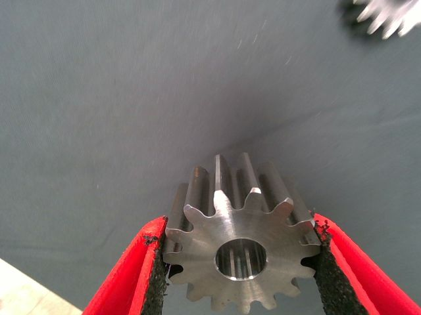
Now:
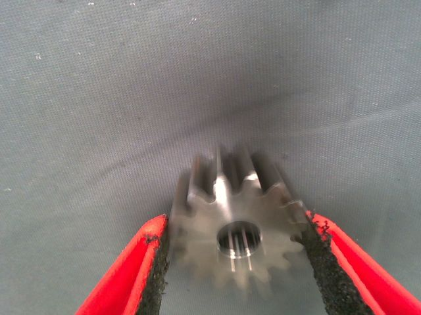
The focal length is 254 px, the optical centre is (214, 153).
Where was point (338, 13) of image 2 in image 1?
[382, 48]
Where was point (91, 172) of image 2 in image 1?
[215, 145]
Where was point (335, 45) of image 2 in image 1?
[380, 67]
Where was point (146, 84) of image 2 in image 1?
[260, 89]
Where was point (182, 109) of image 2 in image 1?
[280, 105]
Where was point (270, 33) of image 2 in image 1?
[339, 60]
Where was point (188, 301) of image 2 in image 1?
hidden
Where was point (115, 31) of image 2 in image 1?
[247, 58]
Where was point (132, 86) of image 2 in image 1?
[252, 90]
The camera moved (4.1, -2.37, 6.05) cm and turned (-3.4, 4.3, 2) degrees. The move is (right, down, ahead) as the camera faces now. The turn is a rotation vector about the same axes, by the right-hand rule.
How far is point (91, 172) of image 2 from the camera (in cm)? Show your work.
Match in image 1: (215, 145)
Lens distortion: small
With the camera's turn undone = (215, 145) rotated by (3.4, -4.3, -2) degrees = (195, 130)
Disparity in x = 195 - 91 = 104 px
Pixels from centre = 195 - 214 = -19 px
Depth = (focal length × move right - pixels from centre × move ahead) / disparity = (254 × 4.1 - (-19) × 6.05) / 104 = (1041.4 - (-114.95)) / 104 = 1156.35 / 104 = 11.1 cm
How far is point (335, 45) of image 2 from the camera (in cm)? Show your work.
Match in image 1: (380, 67)
Lens distortion: small
With the camera's turn undone = (380, 67) rotated by (3.4, -4.3, -2) degrees = (354, 49)
Disparity in x = 354 - 335 = 19 px
Pixels from centre = 354 - 214 = 140 px
Depth = (focal length × move right - pixels from centre × move ahead) / disparity = (254 × 4.1 - 140 × 6.05) / 19 = (1041.4 - 847) / 19 = 194.4 / 19 = 10.2 cm
